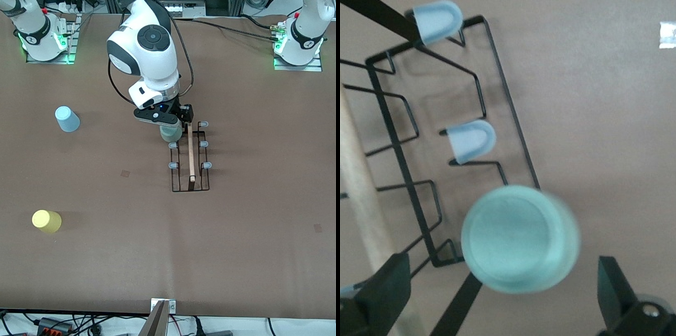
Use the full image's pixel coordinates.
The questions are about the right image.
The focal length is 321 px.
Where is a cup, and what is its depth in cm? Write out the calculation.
Position in the image: (519, 238)
Edge pixels: (520, 185), (520, 293)
Span in the image = 293 - 185 = 108 px
True span ≈ 7.4 cm
Depth = focal length · true span / span in the image = 321 · 7.4 / 108 = 22.0 cm
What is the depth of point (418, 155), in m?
0.34
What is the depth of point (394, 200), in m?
0.35
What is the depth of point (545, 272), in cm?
21.7
